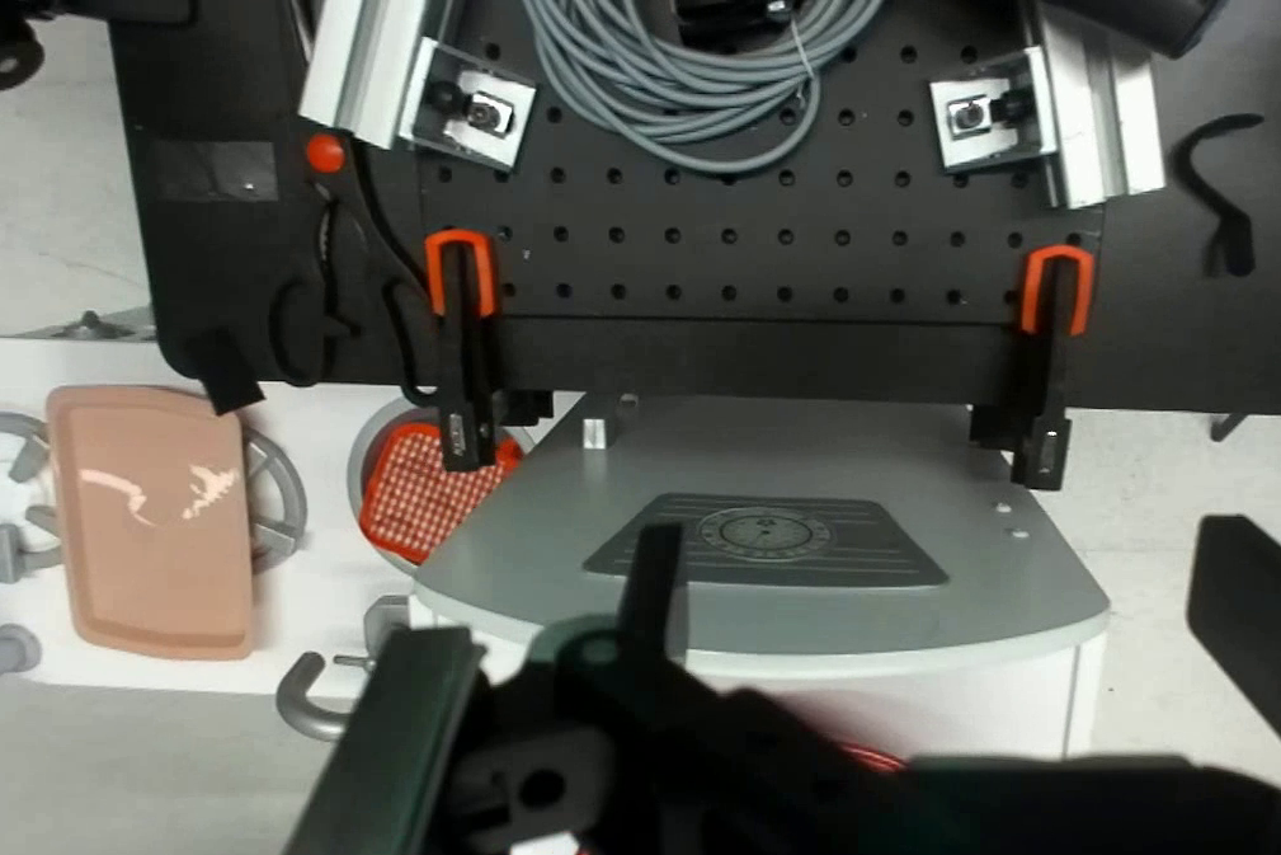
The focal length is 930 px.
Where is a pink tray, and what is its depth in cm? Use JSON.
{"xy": [163, 534], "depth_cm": 72.5}
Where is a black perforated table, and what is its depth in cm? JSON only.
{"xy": [750, 350], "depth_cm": 43.7}
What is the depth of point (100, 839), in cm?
138.9
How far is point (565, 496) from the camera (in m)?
0.42
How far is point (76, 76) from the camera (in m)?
1.08
